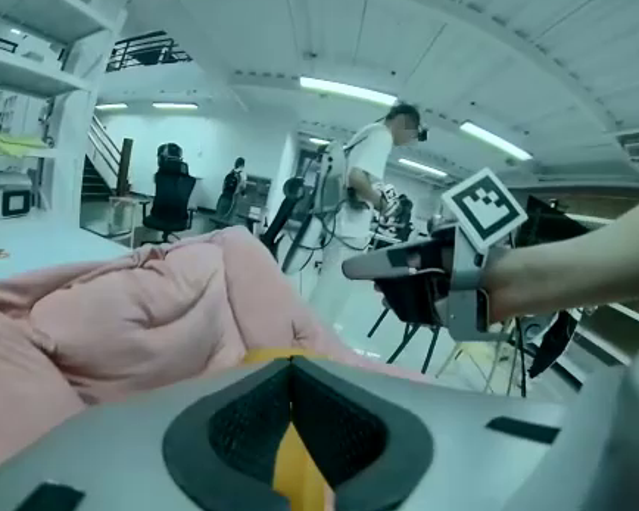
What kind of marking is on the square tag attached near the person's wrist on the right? A black and white blocky code
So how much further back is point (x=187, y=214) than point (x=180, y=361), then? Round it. 214 cm
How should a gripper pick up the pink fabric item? Pinch a fold gently and lift
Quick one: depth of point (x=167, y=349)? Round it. 24 cm
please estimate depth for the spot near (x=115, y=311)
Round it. 18 cm
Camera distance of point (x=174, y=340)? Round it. 26 cm
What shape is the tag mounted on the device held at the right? It is a flat square, tilted at an angle.
